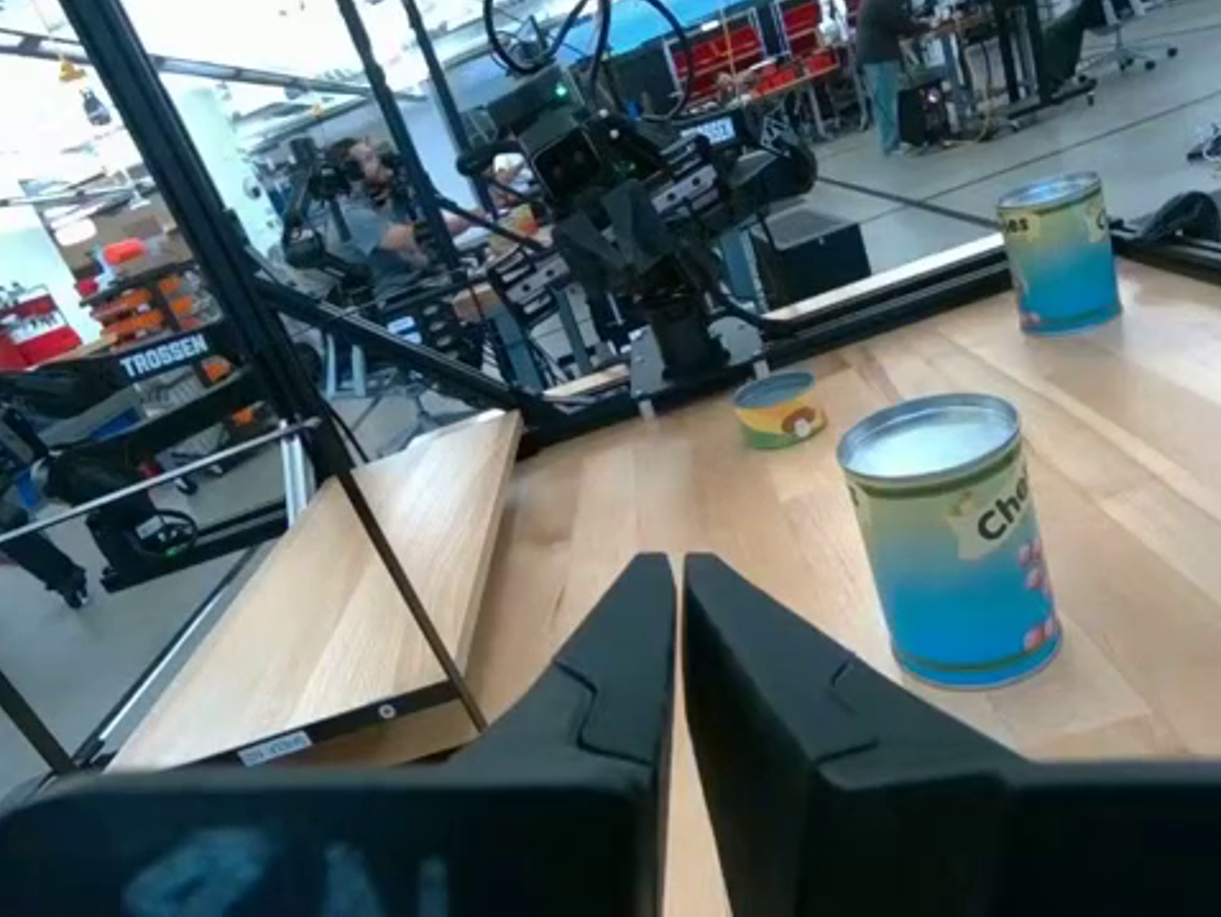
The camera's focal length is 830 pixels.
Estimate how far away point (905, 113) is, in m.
5.239
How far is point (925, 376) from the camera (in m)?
0.608
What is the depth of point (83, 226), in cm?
403.3
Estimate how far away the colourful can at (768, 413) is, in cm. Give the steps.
Physical size ≈ 4.8 cm
Endpoints: (743, 422), (808, 401)
Size in pixels = √((808 - 743)² + (422 - 401)²) = 68 px
Depth = focal length · physical size / size in pixels = 830 · 4.8 / 68 = 58.6 cm
